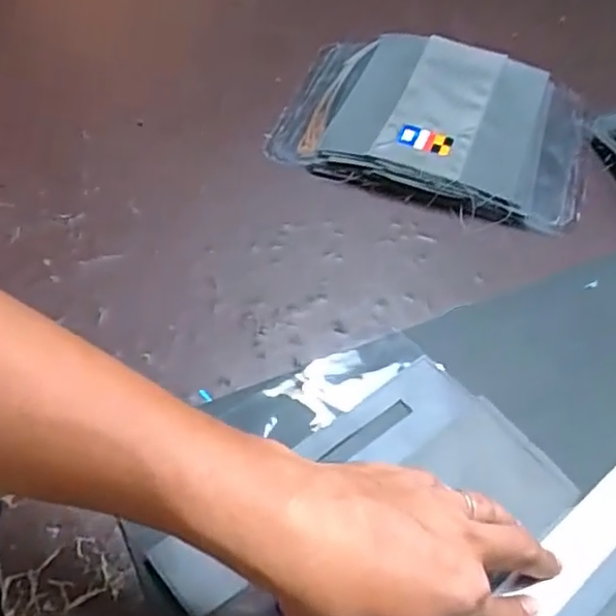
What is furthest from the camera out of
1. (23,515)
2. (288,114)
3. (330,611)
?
(288,114)

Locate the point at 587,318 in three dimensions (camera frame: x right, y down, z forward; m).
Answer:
(0.208, 0.008, 0.488)

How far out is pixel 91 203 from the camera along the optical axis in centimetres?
53.4

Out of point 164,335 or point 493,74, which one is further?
point 493,74

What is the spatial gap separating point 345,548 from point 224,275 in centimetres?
27.3

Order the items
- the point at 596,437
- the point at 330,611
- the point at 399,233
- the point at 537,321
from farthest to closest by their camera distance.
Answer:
1. the point at 399,233
2. the point at 537,321
3. the point at 596,437
4. the point at 330,611

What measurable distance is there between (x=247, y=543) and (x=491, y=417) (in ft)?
0.72

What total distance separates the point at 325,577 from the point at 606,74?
0.67 meters

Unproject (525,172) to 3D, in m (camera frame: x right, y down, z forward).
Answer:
(0.190, -0.119, 0.575)

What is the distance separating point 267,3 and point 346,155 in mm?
550

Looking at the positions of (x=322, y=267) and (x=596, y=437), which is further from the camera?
(x=322, y=267)

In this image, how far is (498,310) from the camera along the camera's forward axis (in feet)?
1.61

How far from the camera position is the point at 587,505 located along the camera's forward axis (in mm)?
388

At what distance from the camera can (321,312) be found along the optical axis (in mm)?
473

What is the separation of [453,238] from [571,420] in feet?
0.58

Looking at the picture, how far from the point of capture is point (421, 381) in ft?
1.43

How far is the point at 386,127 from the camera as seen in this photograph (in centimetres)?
59.8

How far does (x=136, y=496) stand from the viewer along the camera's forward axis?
254mm

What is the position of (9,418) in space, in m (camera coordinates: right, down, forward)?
(-0.115, 0.042, 0.254)

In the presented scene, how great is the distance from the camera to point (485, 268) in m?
0.51

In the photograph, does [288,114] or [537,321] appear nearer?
[537,321]

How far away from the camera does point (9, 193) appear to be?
1.748ft

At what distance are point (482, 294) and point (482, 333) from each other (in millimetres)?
38
